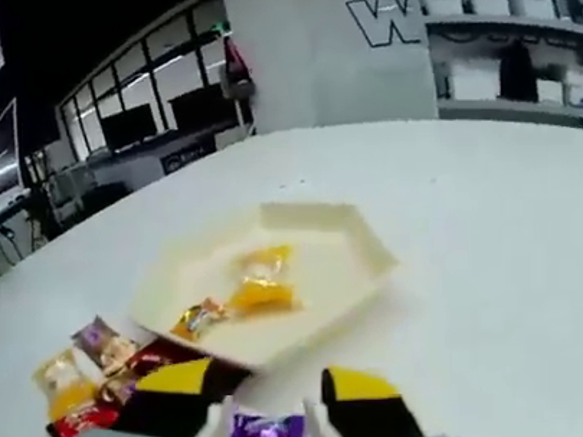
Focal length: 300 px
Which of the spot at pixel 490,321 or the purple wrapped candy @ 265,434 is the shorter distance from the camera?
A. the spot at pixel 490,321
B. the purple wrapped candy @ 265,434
B
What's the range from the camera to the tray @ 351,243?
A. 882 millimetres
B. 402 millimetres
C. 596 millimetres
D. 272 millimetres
D
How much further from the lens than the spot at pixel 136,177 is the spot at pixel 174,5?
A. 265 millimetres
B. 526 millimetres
B
